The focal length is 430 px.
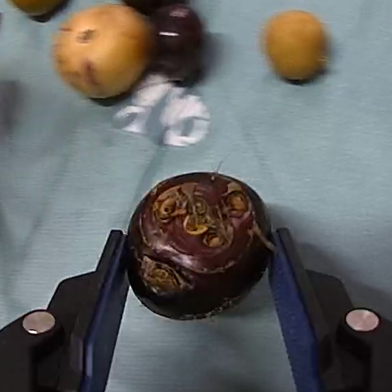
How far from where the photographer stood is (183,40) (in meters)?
0.163

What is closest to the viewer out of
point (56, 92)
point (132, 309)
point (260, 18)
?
point (132, 309)

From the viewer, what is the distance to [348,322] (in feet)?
0.262

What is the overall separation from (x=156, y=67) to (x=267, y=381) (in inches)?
5.19

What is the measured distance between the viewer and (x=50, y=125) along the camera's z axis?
0.655 feet

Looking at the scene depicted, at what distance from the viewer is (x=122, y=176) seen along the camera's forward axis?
179 millimetres

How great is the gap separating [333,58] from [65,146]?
128 mm

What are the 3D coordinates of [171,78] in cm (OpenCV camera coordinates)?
(-1.1, -5.0, 17.7)

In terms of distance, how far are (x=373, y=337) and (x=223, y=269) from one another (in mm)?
45

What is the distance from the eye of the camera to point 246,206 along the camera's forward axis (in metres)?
0.116

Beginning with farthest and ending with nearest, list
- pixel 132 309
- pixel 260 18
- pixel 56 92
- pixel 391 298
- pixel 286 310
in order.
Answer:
pixel 56 92 > pixel 260 18 > pixel 132 309 > pixel 391 298 > pixel 286 310

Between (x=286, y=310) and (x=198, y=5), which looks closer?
(x=286, y=310)

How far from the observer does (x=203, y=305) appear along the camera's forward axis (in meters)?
0.112

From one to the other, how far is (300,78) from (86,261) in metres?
0.116

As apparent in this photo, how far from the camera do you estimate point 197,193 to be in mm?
117

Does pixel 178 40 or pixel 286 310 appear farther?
pixel 178 40

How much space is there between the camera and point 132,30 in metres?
0.172

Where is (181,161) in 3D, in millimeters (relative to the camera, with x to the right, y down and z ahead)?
(-6, -14, 173)

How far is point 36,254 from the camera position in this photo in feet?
0.589

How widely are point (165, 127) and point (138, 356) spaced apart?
9.6 centimetres

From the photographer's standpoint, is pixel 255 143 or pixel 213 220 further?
pixel 255 143

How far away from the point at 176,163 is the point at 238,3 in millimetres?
84

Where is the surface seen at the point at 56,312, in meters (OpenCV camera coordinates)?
(-0.031, 0.027, 0.089)
